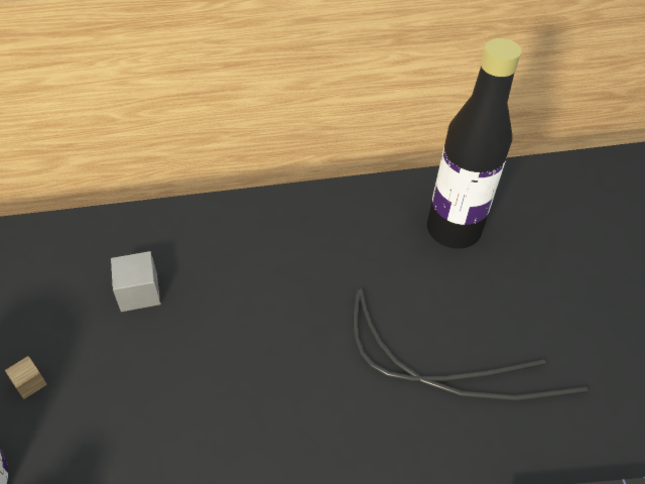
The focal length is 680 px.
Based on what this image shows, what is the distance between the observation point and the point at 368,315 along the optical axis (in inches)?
26.50

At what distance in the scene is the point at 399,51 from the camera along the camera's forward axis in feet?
2.891

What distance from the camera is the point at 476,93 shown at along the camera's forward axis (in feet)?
1.984

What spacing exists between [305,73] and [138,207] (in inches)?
11.15

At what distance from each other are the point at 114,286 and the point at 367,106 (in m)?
0.457

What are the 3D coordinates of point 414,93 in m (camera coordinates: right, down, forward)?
(0.126, -0.204, 0.940)

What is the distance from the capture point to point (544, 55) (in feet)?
3.056

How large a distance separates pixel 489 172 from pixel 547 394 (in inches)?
8.28

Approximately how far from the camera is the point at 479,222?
70.9 cm

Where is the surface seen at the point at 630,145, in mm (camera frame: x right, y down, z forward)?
(375, -117, 844)

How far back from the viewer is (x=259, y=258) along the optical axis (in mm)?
720

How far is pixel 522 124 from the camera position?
3.368 feet

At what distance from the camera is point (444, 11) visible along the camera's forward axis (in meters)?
0.847

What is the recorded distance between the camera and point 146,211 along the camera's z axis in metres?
0.758

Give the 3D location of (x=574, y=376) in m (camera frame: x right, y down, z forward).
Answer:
(0.235, 0.125, 0.643)
